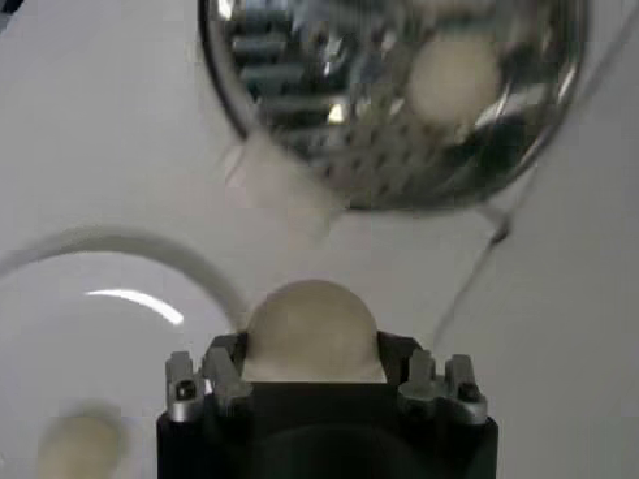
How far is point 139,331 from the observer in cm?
44.7

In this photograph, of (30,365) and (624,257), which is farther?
(624,257)

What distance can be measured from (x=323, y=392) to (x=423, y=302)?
1.479 feet

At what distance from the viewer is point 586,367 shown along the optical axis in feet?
2.259

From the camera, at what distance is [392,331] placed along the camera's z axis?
575 millimetres

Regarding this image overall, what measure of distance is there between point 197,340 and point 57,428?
16.8 cm

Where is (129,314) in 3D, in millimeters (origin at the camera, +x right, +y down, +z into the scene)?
(-200, 79, 441)

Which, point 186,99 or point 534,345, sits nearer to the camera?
point 186,99

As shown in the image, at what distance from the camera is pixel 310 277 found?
20.65 inches

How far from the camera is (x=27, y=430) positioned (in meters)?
0.418

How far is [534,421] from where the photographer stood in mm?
661

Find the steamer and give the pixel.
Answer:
(392, 98)

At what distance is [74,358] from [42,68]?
0.958 ft

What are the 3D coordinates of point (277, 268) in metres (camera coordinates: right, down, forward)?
(-0.050, 0.035, 0.508)

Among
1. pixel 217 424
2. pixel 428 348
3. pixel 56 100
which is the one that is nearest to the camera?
pixel 217 424

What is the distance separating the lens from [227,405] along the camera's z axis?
142 millimetres

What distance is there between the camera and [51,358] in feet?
1.377

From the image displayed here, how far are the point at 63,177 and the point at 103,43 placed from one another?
0.462 feet
